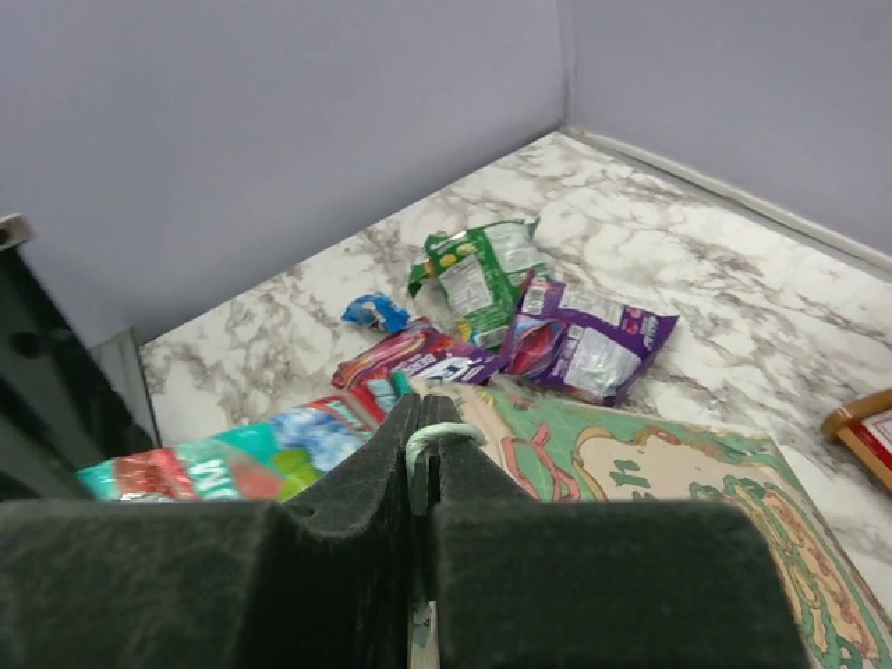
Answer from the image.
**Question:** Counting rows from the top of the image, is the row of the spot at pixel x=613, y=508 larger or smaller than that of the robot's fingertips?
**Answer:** Larger.

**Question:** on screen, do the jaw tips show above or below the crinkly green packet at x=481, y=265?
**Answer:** Below.

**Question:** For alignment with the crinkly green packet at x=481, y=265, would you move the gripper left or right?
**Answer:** Right.

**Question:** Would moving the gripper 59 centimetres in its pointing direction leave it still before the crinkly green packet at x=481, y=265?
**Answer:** No.

